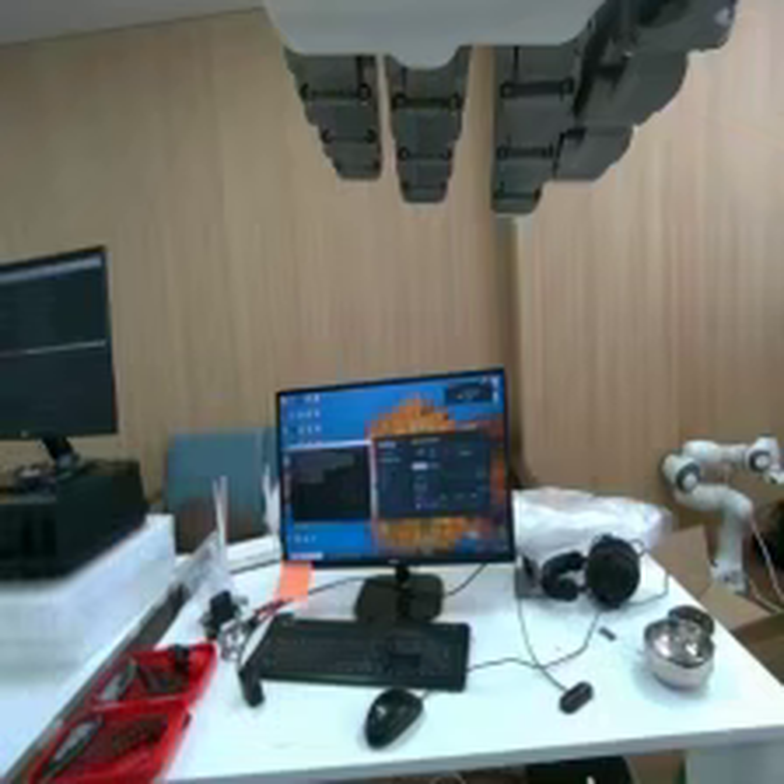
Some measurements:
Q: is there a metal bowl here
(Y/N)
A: Y
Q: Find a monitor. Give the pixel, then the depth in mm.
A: (397, 470), 1115 mm
